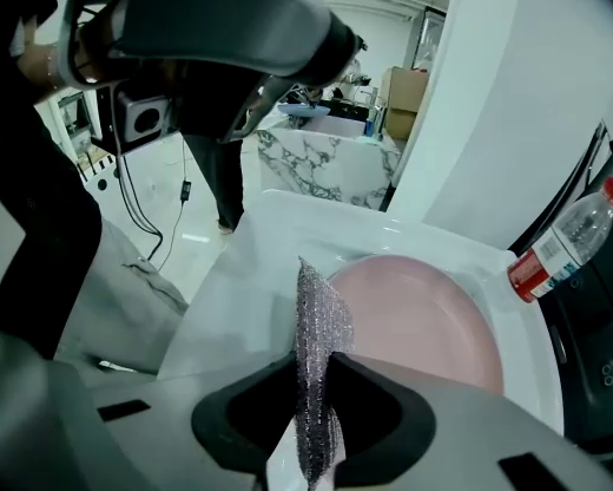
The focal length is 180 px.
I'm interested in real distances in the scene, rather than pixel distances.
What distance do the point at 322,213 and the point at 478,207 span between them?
0.277 metres

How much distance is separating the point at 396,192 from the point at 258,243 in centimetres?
42.7

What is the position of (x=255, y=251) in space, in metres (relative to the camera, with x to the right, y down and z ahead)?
(-0.060, 0.007, 0.204)

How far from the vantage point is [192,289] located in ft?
3.339

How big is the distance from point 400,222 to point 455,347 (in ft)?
0.613

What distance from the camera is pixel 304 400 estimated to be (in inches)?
2.99

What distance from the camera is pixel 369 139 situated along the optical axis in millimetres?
534

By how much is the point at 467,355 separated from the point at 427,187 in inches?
11.28

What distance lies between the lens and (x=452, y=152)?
21.7cm

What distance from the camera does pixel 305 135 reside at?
1.669 ft

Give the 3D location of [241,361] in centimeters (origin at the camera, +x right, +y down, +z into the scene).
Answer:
(-6.0, 10.2, 13.4)

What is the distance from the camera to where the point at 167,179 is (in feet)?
5.649

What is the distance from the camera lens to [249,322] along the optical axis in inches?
6.15

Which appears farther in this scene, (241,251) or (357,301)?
(241,251)

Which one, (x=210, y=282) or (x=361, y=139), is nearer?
(x=210, y=282)

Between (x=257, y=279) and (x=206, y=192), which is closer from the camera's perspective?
(x=257, y=279)

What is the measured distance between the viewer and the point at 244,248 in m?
0.204

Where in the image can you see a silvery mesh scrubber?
(321, 323)

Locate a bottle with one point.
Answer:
(565, 246)

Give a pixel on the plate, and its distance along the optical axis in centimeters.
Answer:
(423, 323), 16.7 centimeters
